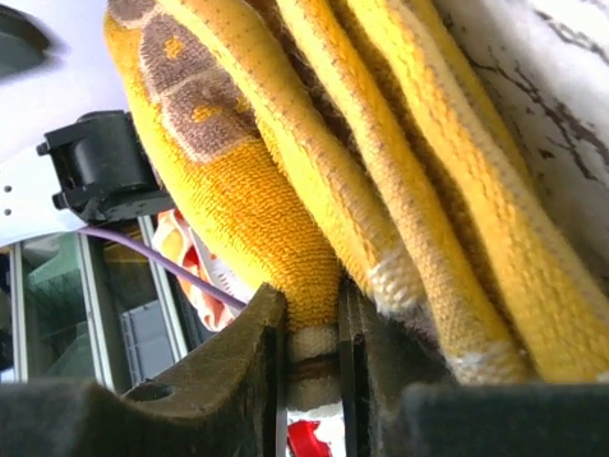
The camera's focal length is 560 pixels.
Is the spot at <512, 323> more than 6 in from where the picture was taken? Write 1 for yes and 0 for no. 0
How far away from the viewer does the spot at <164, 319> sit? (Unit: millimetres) 2564 mm
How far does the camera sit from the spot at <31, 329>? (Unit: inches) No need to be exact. 105 in
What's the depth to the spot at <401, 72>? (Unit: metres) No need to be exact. 0.07 m
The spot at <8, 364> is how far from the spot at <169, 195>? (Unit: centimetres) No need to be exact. 255 cm
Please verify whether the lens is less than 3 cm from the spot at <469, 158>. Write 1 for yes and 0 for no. 0
